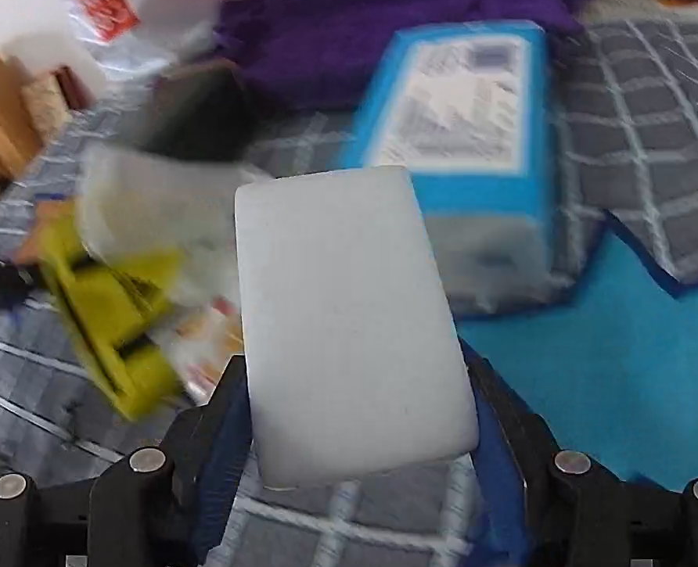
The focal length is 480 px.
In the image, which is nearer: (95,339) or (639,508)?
(639,508)

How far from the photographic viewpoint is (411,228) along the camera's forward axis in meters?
0.111

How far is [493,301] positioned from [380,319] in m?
0.118

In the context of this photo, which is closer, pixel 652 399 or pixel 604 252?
pixel 652 399

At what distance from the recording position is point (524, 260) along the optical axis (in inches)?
7.08

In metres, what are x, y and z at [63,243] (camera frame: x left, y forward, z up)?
(0.140, 0.206, 0.017)

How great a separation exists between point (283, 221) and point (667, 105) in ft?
0.872

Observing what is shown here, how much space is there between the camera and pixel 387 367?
0.096m

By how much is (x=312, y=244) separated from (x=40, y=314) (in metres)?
0.298

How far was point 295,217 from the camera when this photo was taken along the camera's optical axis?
0.113m

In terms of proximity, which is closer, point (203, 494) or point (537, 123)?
point (203, 494)

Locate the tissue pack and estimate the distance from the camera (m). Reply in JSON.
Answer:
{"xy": [460, 135], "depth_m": 0.192}

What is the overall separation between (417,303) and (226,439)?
48 millimetres

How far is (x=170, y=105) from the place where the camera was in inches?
11.92

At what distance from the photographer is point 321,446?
0.092 metres

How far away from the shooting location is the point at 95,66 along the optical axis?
0.776m

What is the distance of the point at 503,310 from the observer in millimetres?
200

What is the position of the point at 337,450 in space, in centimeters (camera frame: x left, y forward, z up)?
(0.2, 9.1, -3.3)

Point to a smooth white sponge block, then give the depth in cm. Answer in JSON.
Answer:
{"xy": [350, 324], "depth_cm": 10.1}
